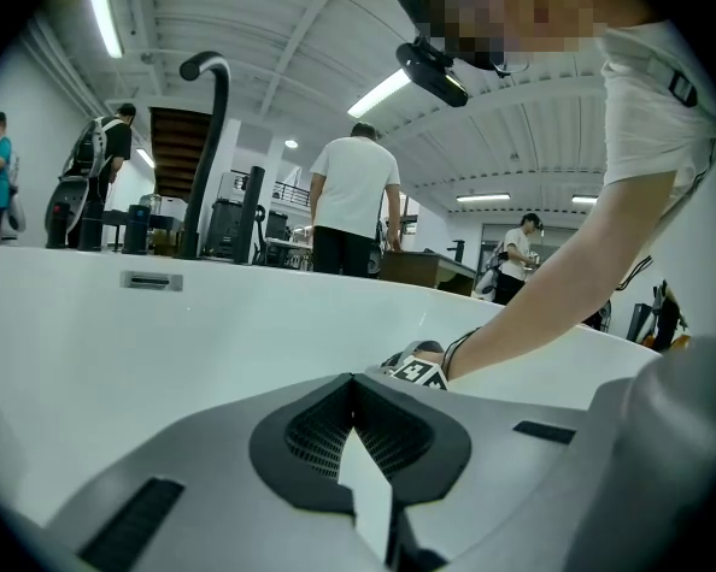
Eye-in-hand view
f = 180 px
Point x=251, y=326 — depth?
11.1 inches.
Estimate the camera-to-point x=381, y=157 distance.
The depth is 39.2 inches.
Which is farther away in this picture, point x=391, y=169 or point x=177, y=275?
Point x=391, y=169 is the farther one.
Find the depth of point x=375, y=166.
Roughly 39.0 inches.
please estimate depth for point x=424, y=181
It's roughly 145.8 inches from the lens.
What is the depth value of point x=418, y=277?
I'd say 41.9 inches.
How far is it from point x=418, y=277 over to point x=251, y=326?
38.1 inches or so.
